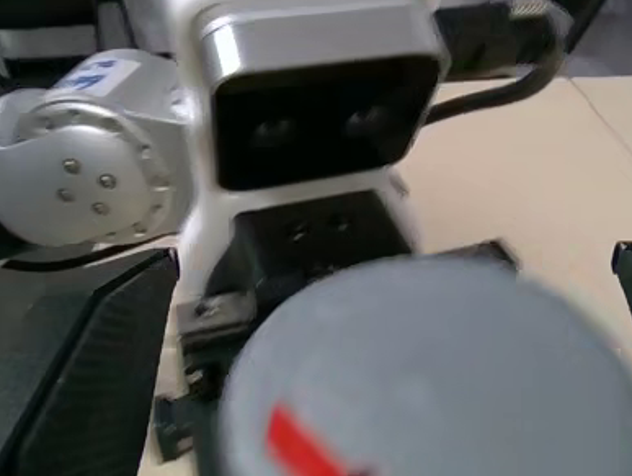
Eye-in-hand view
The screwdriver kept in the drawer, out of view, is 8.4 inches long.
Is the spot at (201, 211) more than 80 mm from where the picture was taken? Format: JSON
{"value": true}

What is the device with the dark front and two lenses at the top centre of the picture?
Camera

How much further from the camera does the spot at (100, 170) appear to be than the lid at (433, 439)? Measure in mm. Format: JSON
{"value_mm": 147}

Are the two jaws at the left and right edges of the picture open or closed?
Open

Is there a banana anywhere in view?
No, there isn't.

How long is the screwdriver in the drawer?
The screwdriver is 8.4 inches long.

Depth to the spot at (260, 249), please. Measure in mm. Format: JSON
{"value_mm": 140}

